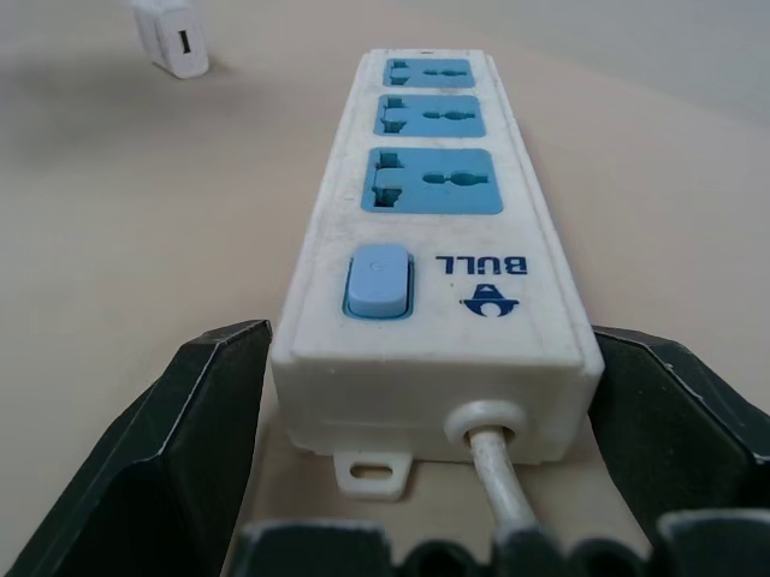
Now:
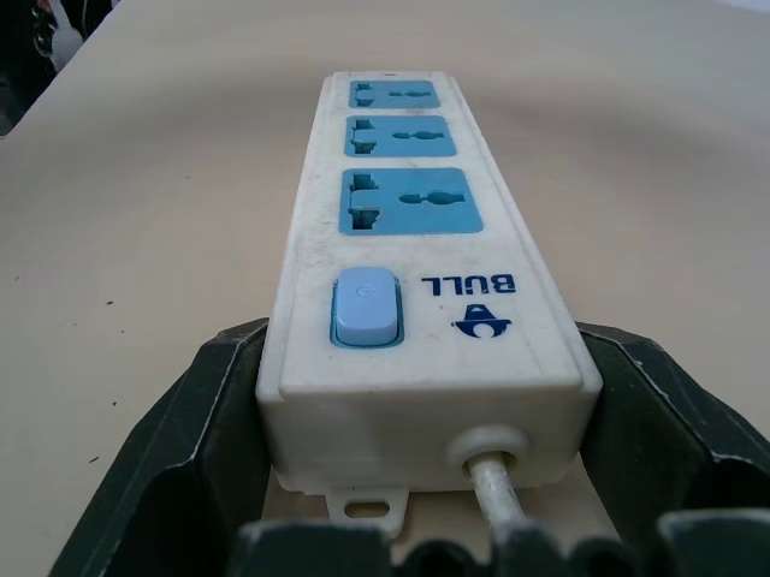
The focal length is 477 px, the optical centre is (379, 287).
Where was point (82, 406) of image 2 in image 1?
out of view
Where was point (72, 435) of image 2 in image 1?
out of view
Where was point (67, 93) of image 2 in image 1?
out of view
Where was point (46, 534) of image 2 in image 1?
out of view
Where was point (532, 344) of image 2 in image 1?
moved
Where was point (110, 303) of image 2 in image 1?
out of view
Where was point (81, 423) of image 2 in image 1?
out of view
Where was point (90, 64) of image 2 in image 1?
out of view
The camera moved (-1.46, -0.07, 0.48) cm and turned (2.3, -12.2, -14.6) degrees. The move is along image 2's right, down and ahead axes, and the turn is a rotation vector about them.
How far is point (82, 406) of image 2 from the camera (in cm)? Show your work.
Match in image 1: out of view, so can't triangulate
Estimated depth ≈ 10.8 cm
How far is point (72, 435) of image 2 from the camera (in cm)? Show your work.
Match in image 1: out of view, so can't triangulate
Estimated depth ≈ 10.2 cm
